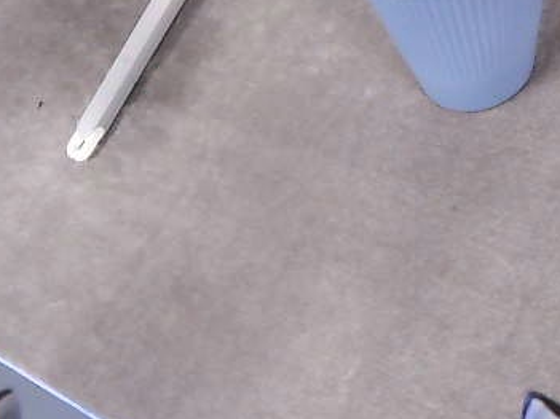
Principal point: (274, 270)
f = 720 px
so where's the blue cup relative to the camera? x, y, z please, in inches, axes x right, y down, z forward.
(2.8, -3.9, 11.0)
